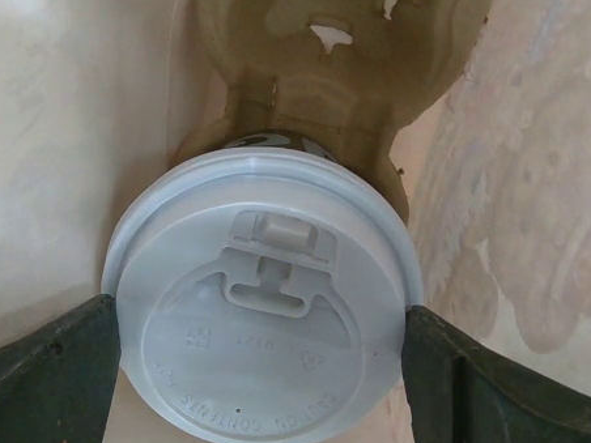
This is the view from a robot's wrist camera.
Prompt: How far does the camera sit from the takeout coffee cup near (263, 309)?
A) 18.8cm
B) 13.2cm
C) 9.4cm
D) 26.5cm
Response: B)

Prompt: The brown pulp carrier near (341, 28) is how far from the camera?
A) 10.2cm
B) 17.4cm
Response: B)

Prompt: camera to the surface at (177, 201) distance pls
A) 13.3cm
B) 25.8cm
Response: A)

